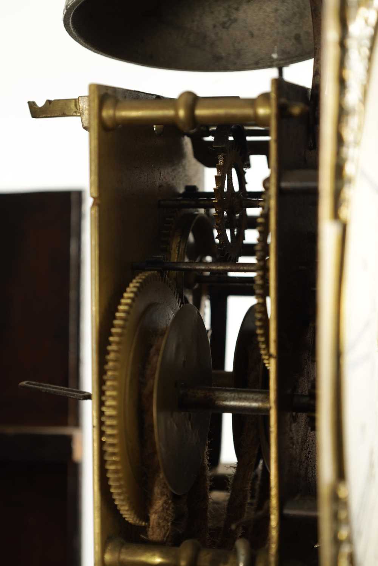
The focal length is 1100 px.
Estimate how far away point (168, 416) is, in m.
0.291
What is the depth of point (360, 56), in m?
0.232
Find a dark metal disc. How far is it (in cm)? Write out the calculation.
Location: (167, 384)
Edges: (175, 493), (188, 304)
Size in pixels = √((188 - 175)² + (493 - 304)²) = 189 px
Actual size ≈ 5.2 cm
Depth = focal length · actual size / size in pixels = 1100 · 5.2 / 189 = 30.3 cm
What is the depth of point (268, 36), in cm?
39.9
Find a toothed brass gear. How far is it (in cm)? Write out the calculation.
Location: (127, 382)
Edges: (122, 514), (146, 271)
Size in pixels = √((146 - 122)² + (514 - 271)²) = 244 px
Actual size ≈ 6.4 cm
Depth = focal length · actual size / size in pixels = 1100 · 6.4 / 244 = 28.9 cm
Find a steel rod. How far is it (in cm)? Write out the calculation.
Location: (236, 400)
Edges: (180, 397), (314, 405)
Size in pixels = √((314 - 180)² + (405 - 397)²) = 134 px
Actual size ≈ 3.7 cm
Depth = focal length · actual size / size in pixels = 1100 · 3.7 / 134 = 30.4 cm
